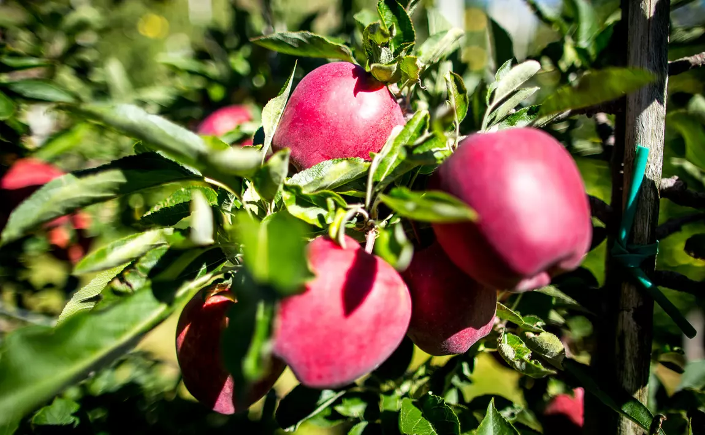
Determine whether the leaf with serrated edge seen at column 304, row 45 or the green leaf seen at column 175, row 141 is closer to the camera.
the green leaf
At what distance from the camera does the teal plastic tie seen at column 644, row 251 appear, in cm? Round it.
38 cm
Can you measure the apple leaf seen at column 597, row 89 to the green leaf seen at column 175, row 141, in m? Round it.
0.20 m
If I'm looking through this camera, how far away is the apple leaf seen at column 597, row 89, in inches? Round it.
11 in
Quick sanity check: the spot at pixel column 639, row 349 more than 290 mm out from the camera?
yes
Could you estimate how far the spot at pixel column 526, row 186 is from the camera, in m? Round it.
0.28 m
